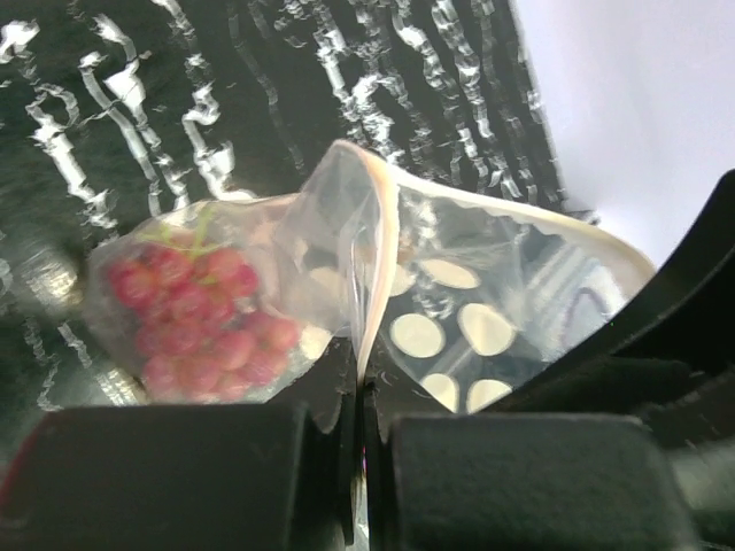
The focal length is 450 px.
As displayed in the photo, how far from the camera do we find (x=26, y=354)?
0.214 meters

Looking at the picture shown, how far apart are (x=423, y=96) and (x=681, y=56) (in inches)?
11.48

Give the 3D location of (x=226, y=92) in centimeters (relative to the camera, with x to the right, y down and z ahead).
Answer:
(-8.9, -11.8, 27.9)

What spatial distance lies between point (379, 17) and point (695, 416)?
1.215 ft

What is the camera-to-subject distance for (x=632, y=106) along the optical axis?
0.510m

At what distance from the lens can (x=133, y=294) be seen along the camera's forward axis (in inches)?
9.28

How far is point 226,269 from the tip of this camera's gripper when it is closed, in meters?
0.126

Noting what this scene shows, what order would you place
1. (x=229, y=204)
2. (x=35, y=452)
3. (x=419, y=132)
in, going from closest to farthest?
(x=35, y=452)
(x=229, y=204)
(x=419, y=132)

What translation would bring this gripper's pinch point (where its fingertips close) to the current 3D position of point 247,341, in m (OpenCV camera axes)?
(-0.065, 0.015, 0.098)

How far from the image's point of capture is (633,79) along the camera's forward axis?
0.495m

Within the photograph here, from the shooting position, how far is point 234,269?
9.73 inches

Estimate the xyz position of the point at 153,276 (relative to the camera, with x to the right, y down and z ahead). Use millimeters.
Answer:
(-115, -2, 238)

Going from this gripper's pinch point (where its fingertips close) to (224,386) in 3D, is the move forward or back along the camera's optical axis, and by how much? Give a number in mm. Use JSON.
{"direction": "forward", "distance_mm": 93}

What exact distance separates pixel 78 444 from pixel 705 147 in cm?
62.2

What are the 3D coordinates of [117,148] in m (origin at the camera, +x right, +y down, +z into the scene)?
(-0.136, -0.071, 0.240)

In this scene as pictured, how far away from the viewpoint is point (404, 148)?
0.379m

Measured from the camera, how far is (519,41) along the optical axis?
49.5 cm

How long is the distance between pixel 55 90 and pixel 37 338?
12.4cm

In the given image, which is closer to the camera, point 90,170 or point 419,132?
point 90,170

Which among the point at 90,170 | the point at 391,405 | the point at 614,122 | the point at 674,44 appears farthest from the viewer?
the point at 614,122

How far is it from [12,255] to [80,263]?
0.092 ft

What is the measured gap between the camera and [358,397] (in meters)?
0.092

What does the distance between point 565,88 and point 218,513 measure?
616 millimetres

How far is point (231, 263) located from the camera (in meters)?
0.248

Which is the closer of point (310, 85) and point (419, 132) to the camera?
point (310, 85)

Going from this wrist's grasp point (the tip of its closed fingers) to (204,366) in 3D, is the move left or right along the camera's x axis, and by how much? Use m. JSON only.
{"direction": "left", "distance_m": 0.086}

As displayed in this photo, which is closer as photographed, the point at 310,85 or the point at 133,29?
the point at 133,29
